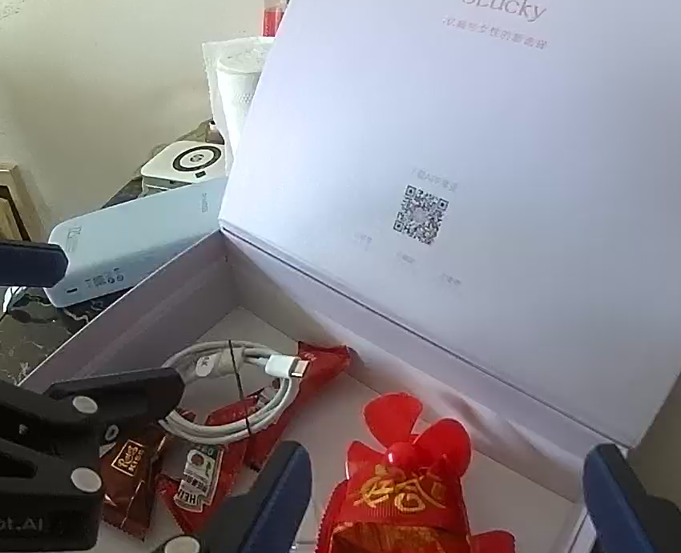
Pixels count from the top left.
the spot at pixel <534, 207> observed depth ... 6.3 inches
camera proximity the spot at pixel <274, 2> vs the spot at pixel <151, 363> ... The spot at pixel <151, 363>
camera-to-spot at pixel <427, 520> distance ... 5.8 inches
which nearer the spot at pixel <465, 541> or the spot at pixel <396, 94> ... The spot at pixel <465, 541>
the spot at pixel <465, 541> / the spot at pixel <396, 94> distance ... 6.7 inches
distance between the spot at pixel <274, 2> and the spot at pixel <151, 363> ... 11.1 inches
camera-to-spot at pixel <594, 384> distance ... 6.0 inches
